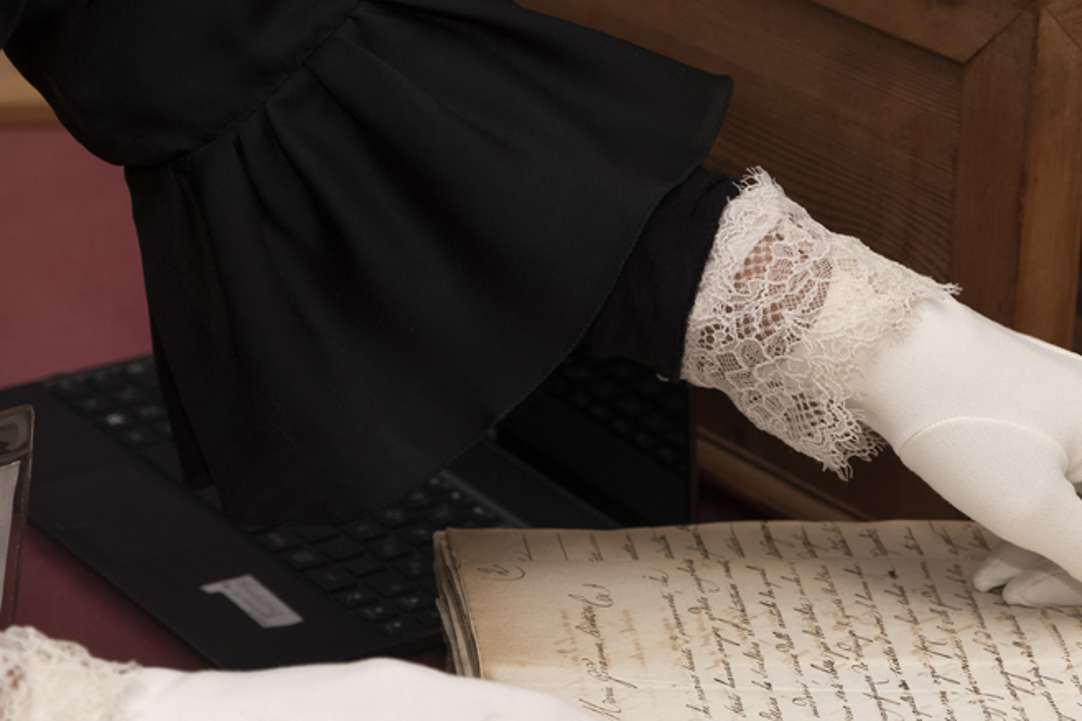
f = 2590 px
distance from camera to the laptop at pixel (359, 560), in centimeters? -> 103.4 centimeters.
